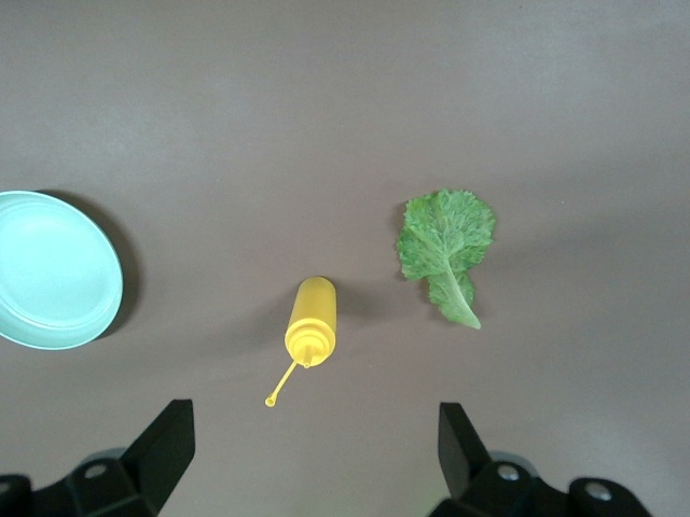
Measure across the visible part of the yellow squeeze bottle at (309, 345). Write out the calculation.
Real size ≈ 4.5 cm
Edge pixels: (284, 338), (331, 352)
Size in pixels = √((331 - 284)² + (352 - 338)²) = 49 px
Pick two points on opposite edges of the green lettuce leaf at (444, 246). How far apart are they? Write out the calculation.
Real size ≈ 13.7 cm
Edge pixels: (436, 303), (452, 190)
Size in pixels = √((452 - 436)² + (303 - 190)²) = 114 px
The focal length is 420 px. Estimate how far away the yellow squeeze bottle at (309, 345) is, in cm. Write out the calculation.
Distance = focal length · real size / size in pixels = 420 · 4.5 / 49 = 38.6 cm
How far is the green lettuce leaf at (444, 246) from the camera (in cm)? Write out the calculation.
Distance = focal length · real size / size in pixels = 420 · 13.7 / 114 = 50.5 cm
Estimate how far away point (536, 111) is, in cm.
46.7
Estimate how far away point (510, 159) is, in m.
0.482
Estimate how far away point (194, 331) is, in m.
0.541
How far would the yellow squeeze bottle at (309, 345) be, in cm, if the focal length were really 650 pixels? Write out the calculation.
Distance = focal length · real size / size in pixels = 650 · 4.5 / 49 = 59.7 cm
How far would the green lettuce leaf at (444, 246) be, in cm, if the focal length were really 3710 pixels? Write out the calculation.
Distance = focal length · real size / size in pixels = 3710 · 13.7 / 114 = 445.9 cm
